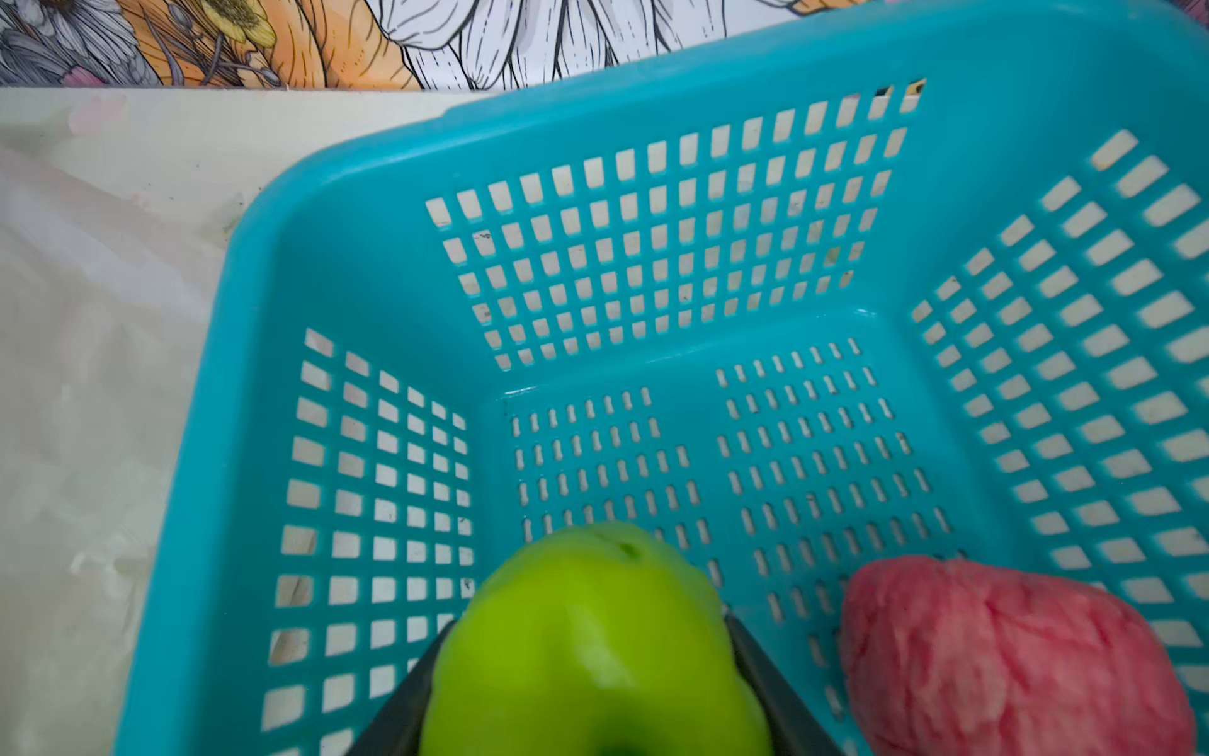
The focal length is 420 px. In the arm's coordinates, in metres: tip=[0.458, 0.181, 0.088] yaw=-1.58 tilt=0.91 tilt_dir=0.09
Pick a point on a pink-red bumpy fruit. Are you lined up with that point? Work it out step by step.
Pink-red bumpy fruit: pixel (1007, 661)
Spot straight below the gripper: (621, 625)
Error right in the image ≈ 0.095 m
Error up in the image ≈ -0.004 m
Image right, in the arm's axes = (cos(yaw), sin(yaw)) = (cos(-1.58), sin(-1.58)) = (-0.009, -1.000)
Image up, in the arm's axes = (-sin(yaw), cos(yaw)) = (1.000, -0.009)
Move = error right × image right + error up × image up = 0.095 × (-0.009, -1.000) + (-0.004) × (1.000, -0.009) = (-0.005, -0.095) m
Goal = tip + move = (0.458, 0.181) + (-0.005, -0.095) = (0.453, 0.086) m
Length of the move = √((-0.005)² + (-0.095)²) = 0.095 m
Lined up (within 0.02 m)? 0.095 ≥ 0.02, so no
